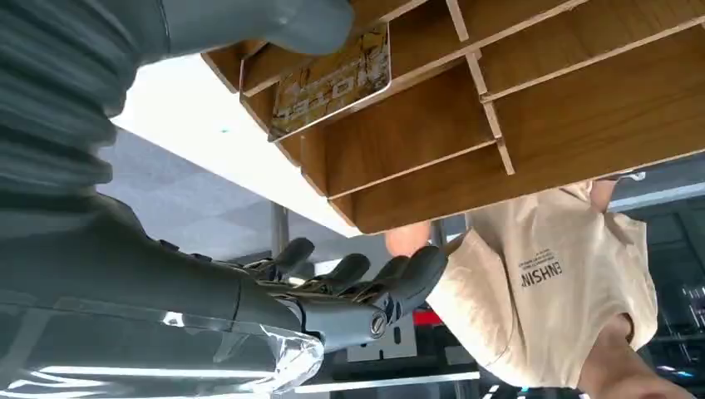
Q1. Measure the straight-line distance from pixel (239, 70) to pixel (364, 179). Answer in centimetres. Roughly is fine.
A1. 9 cm

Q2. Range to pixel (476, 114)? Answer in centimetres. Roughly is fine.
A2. 19 cm

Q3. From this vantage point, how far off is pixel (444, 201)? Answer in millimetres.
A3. 215 mm

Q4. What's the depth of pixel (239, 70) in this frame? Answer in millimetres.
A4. 173 mm

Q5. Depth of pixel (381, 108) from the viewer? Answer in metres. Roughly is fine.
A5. 0.22 m

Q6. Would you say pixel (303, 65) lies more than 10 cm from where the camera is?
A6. Yep

